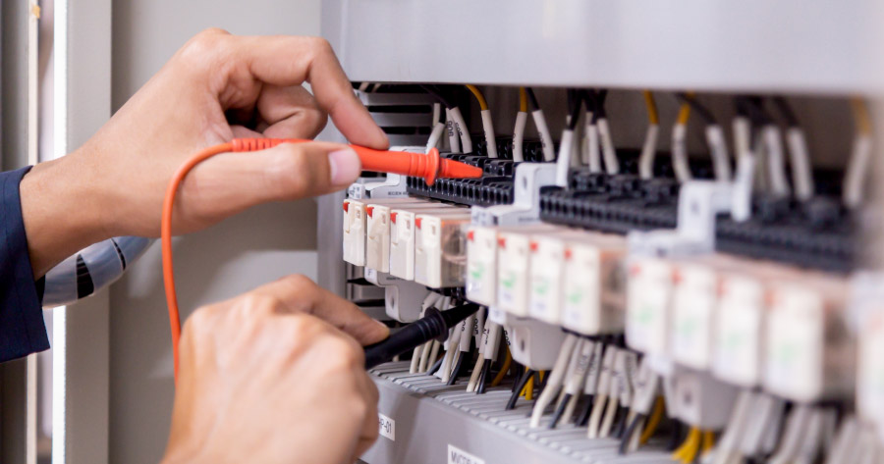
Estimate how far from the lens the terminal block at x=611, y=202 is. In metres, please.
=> 0.652 m or so.
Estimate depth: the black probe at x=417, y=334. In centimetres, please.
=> Roughly 73.4 cm from the viewpoint.
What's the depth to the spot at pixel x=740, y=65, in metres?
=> It's roughly 0.545 m from the lens.
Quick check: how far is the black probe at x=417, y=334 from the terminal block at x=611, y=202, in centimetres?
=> Straight line: 14.7 cm.
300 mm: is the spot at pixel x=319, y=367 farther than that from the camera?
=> yes
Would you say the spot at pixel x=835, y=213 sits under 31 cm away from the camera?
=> no
